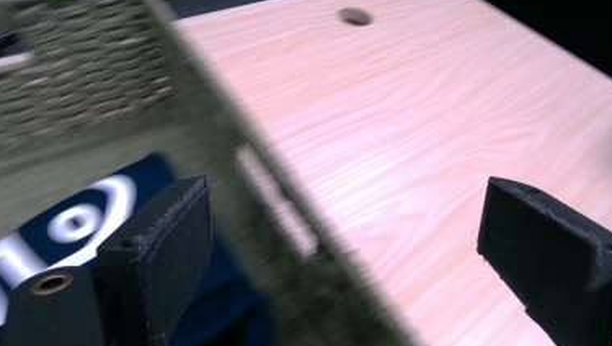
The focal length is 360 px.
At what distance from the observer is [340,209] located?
0.990 feet

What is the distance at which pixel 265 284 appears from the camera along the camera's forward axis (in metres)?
0.252

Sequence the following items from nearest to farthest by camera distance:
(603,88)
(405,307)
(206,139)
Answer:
(405,307) → (206,139) → (603,88)

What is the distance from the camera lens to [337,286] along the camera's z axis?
0.537 feet

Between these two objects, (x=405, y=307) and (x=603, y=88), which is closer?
(x=405, y=307)

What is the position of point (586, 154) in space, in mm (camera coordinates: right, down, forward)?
(316, -21, 387)

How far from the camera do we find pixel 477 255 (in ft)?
0.956

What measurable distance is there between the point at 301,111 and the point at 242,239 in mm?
156

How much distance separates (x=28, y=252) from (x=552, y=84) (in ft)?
1.872

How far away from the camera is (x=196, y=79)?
0.229 metres

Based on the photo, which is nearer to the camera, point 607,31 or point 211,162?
point 211,162

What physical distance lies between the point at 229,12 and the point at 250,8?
1.19 inches

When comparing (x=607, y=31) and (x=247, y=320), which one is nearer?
(x=247, y=320)

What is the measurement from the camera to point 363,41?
0.464 m

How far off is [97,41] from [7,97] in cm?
7.7

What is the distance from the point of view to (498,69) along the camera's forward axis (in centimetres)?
46.6

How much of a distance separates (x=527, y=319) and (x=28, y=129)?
0.423 metres

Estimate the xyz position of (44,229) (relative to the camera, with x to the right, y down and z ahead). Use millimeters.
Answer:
(-139, 30, 190)

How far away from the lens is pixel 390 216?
30.4cm

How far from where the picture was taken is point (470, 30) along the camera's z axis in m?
0.521

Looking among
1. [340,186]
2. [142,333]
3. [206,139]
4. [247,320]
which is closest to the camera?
[142,333]

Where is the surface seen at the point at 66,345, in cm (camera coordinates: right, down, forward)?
(-3.2, 2.3, 4.8)

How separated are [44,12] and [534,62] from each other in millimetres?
557
